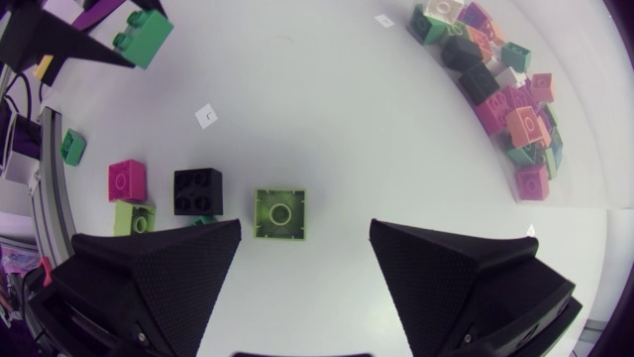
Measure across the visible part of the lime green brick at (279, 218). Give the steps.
Real size ~ 3.1 cm
Opposite edges: (279, 238), (280, 188)
Apparent size = sqrt((280 - 279)**2 + (238 - 188)**2) = 50 px
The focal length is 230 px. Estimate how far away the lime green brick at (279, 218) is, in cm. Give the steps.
Depth = focal length * real size / apparent size = 230 * 3.1 / 50 = 14.3 cm
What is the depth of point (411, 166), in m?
0.160
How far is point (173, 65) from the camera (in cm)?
17.9
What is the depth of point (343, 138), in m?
0.164
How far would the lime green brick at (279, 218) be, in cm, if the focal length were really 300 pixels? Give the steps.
Depth = focal length * real size / apparent size = 300 * 3.1 / 50 = 18.6 cm
